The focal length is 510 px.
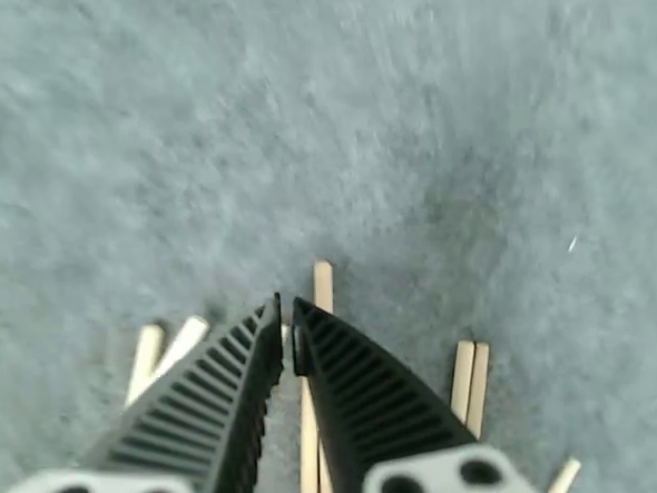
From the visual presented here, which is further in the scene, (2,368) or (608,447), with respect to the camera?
(608,447)

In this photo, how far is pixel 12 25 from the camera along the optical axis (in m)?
0.136

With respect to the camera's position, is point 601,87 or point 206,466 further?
point 601,87

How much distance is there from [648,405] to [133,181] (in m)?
0.220

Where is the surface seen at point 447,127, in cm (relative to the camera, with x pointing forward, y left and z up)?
(17.4, -4.0, 4.1)

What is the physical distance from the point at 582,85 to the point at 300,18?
0.106 meters

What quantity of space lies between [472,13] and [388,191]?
0.066 meters

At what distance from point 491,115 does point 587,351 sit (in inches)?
4.00

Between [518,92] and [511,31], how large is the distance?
0.067 ft

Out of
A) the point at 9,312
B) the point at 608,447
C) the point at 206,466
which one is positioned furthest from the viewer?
the point at 608,447

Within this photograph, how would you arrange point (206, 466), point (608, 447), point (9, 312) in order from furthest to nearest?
point (608, 447) → point (9, 312) → point (206, 466)

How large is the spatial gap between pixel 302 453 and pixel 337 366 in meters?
0.081

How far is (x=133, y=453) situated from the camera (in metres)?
0.080

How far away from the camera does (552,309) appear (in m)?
0.196

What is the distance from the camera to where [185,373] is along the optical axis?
0.099 metres

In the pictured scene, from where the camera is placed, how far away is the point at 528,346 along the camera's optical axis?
0.195 metres

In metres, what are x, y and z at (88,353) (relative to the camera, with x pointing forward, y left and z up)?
(0.151, 0.071, -0.032)

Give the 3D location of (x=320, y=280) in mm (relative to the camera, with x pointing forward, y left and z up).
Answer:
(167, 3, -11)

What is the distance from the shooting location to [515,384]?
7.67 inches

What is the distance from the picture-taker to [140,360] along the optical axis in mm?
154

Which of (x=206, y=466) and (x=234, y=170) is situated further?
(x=234, y=170)

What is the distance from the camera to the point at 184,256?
15.5 centimetres

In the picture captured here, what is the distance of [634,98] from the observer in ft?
0.633
